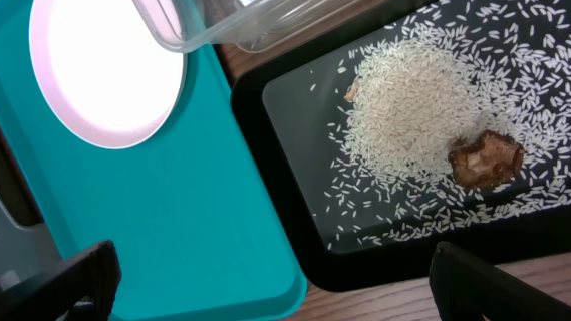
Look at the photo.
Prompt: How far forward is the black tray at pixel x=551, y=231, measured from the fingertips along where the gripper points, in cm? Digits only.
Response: 11.4

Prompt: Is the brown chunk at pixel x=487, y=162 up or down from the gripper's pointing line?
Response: down

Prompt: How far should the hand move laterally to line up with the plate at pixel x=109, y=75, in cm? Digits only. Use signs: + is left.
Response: 16.8

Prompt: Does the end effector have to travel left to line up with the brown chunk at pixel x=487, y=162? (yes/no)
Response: No.

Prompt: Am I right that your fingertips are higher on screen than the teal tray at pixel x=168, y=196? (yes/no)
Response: No.

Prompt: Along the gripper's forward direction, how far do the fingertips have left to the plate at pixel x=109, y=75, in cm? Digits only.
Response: 25.4

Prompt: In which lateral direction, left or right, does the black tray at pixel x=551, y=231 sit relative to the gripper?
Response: right

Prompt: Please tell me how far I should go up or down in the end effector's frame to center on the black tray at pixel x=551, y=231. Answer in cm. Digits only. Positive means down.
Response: 8.6

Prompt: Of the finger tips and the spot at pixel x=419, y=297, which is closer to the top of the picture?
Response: The finger tips.

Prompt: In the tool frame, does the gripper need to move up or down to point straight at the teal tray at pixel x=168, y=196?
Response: down

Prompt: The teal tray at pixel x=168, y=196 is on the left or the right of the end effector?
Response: left

